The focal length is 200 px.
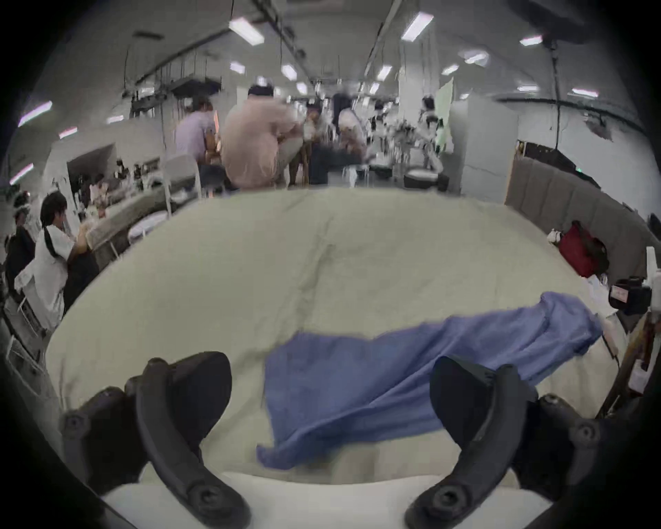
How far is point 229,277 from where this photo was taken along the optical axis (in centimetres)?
36.9

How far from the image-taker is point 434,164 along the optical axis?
8.194ft

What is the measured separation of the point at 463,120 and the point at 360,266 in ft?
11.315

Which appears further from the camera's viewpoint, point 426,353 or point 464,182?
point 464,182

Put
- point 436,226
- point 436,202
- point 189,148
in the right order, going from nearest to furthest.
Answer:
point 436,226
point 436,202
point 189,148

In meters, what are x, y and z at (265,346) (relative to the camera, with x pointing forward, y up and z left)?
(0.243, -0.111, 0.089)

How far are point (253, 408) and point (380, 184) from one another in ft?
11.473

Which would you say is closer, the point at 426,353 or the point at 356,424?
the point at 356,424

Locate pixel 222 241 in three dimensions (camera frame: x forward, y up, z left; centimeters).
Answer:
(50.1, 6.8, 30.9)

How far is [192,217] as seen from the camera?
0.715 metres

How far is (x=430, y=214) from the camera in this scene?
2.123 ft

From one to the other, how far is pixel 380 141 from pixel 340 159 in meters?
2.004

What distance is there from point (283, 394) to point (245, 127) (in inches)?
55.14

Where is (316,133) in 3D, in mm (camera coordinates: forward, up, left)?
(2082, 1641, 176)

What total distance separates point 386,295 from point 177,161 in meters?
1.633

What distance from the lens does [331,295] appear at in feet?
1.074

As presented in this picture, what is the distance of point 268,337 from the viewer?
0.256 meters

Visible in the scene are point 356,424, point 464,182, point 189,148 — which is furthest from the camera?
point 464,182

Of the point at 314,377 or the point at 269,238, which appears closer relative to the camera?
the point at 314,377

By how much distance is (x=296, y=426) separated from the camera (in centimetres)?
16.0

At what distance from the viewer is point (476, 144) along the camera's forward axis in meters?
2.068

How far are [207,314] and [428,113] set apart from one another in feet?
10.839

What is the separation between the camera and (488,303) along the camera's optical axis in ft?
0.951
